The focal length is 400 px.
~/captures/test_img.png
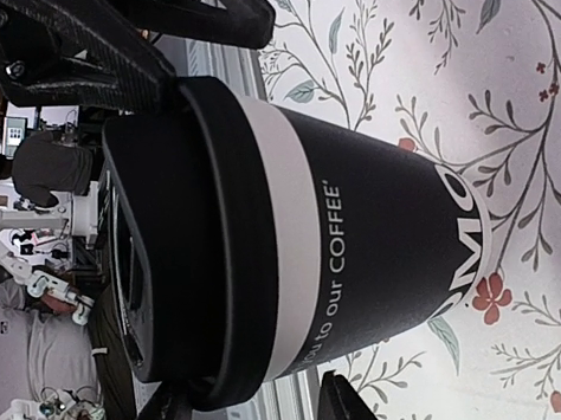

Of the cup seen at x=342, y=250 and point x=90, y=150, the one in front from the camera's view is the cup seen at x=342, y=250.
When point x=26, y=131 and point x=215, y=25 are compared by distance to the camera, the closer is point x=215, y=25.
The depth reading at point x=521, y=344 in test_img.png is 4.9 inches.
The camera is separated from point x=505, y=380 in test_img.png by 5.0 inches.
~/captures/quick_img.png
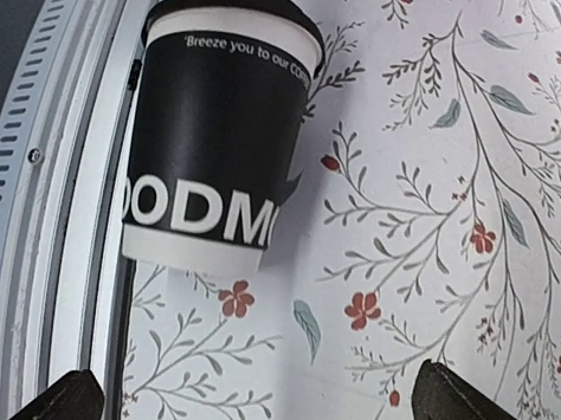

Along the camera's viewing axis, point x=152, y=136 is 6.0 inches out.
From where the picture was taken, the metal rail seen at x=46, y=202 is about 8.8 inches away.
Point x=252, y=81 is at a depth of 5.9 inches.
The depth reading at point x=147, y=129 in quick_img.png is 6.0 inches.
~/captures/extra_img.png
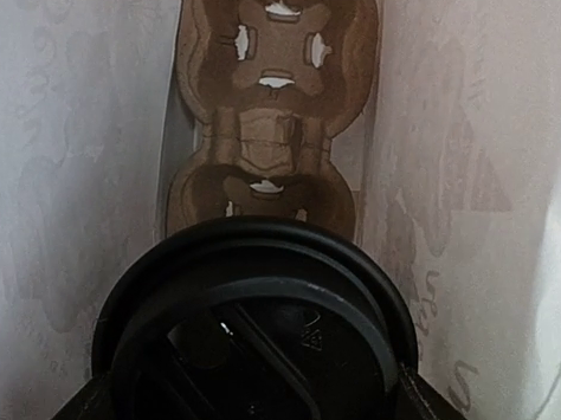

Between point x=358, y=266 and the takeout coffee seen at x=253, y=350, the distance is 1.2 inches.
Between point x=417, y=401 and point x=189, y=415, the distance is 2.0 inches.
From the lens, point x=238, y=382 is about 3.3 inches away.
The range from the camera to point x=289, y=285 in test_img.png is 3.1 inches.
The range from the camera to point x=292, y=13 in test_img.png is 10.3 inches.
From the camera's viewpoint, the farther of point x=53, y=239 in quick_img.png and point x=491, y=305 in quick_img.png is point x=53, y=239 in quick_img.png.
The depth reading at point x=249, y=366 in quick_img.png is 7.5 inches.
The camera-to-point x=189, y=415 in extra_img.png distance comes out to 3.3 inches.
